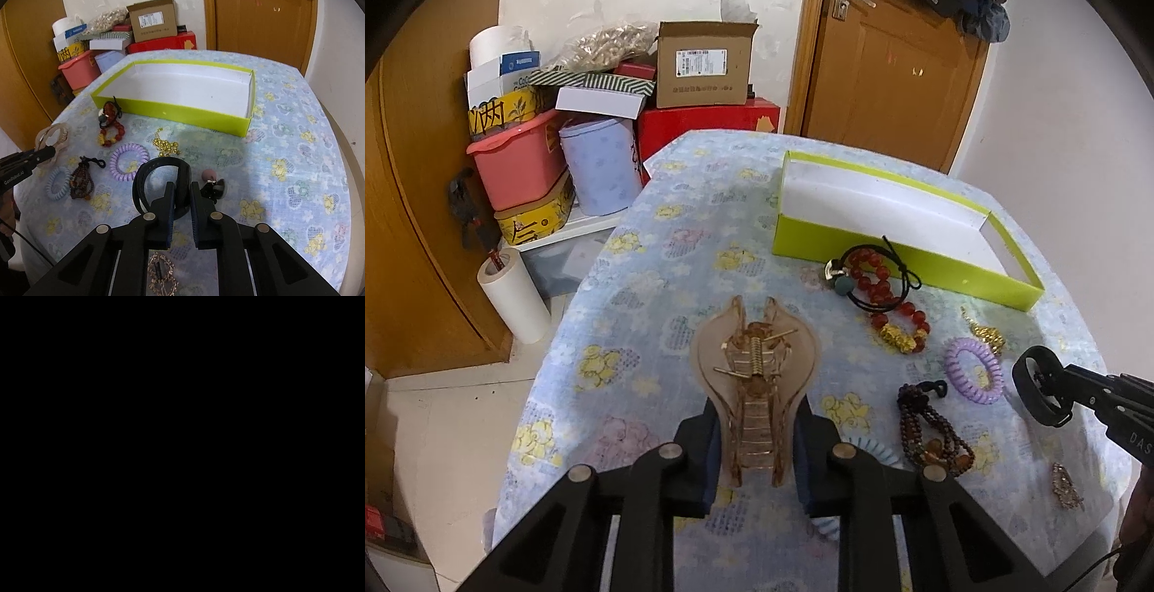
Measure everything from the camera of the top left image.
26 centimeters: is the flowered blue cloth seen at (293, 155) farther than that from the camera?
=> No
I want to know how far the surface at (151, 271) is from the camera. No need to be exact.
=> ~10 centimeters
Tell me the distance from the camera to the open lime-green box seen at (172, 111). No need to be exact.
=> ~20 centimeters
Let me know the depth of the small pink-and-black clip seen at (213, 185). No need to be exact.
=> ~14 centimeters
is the camera less than 40 centimeters away from the surface at (82, 77)
=> No
distance camera the surface at (240, 196)
No need to be exact.
=> ~14 centimeters
Is the surface at (182, 191) set back farther from the camera than the surface at (181, 45)?
=> No
